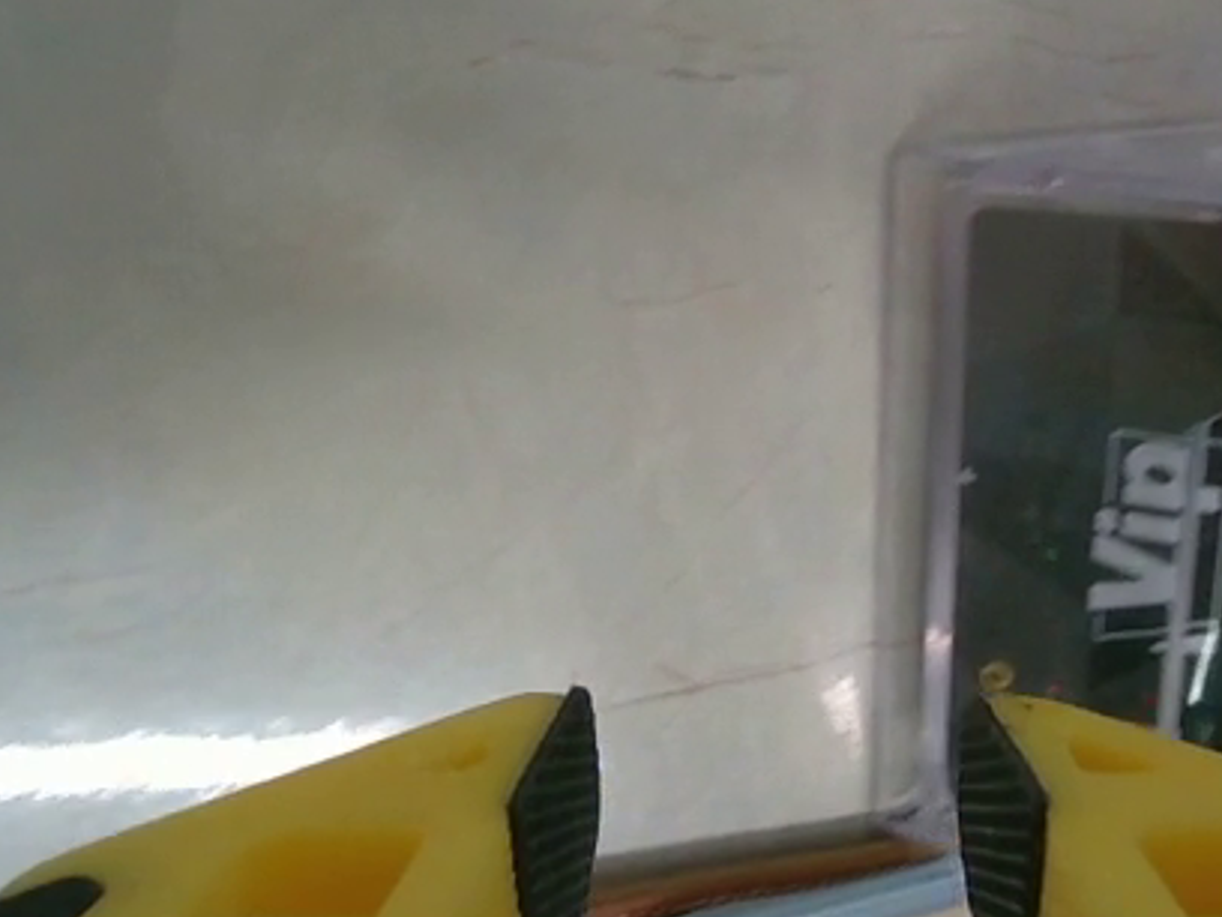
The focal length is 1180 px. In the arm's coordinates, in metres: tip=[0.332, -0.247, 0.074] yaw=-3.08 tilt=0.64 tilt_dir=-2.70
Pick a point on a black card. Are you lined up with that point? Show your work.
Black card: pixel (1178, 489)
Going straight down, the gripper lands at: (506, 527)
Gap right in the image ≈ 0.075 m
Gap up in the image ≈ -0.001 m
Image right, in the arm's axes = (cos(yaw), sin(yaw)) = (cos(-3.08), sin(-3.08)) = (-0.998, -0.062)
Image up, in the arm's axes = (-sin(yaw), cos(yaw)) = (0.062, -0.998)
Move = gap right × image right + gap up × image up = 0.075 × (-0.998, -0.062) + (-0.001) × (0.062, -0.998) = (-0.075, -0.004) m
Target = tip + move = (0.332, -0.247) + (-0.075, -0.004) = (0.257, -0.251) m
Length of the move = √((-0.075)² + (-0.004)²) = 0.075 m
Lined up (within 0.02 m)? 0.075 ≥ 0.02, so no
